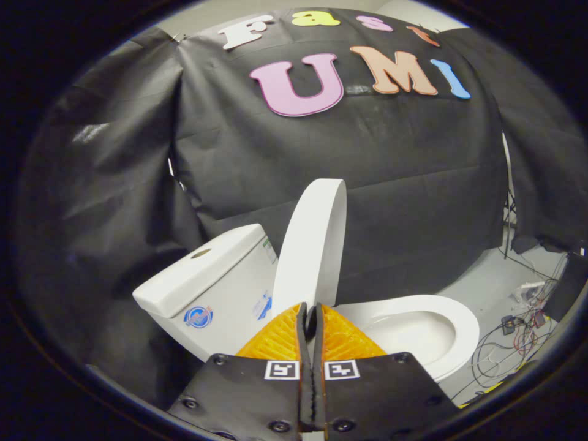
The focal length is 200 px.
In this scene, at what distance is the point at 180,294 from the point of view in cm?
21.6

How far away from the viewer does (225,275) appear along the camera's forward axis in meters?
0.300

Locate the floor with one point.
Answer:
(487, 282)

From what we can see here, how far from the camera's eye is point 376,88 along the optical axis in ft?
1.598

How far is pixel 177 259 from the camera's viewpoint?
430mm

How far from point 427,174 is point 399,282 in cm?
49.9

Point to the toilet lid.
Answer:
(310,242)

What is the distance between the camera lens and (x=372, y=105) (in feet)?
1.701

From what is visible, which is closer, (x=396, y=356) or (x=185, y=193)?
(x=396, y=356)

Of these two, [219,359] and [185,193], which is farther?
[185,193]

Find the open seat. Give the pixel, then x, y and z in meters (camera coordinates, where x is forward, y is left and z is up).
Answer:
(438, 315), at (0.299, -0.305, -0.234)

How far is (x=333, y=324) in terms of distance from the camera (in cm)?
10.2

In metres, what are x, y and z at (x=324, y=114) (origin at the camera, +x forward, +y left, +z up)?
(0.546, -0.085, 0.383)

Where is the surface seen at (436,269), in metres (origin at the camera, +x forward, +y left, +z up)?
(0.675, -0.601, -0.235)

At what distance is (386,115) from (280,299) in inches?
26.82

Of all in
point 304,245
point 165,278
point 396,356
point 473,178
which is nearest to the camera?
point 396,356

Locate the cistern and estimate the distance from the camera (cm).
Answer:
(212,285), 26.8 cm

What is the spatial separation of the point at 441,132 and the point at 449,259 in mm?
605

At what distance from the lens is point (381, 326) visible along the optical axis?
1.258ft

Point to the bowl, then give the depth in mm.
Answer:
(408,333), 346 mm

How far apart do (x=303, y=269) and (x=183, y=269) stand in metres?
0.237

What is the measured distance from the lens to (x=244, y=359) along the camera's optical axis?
6.3cm
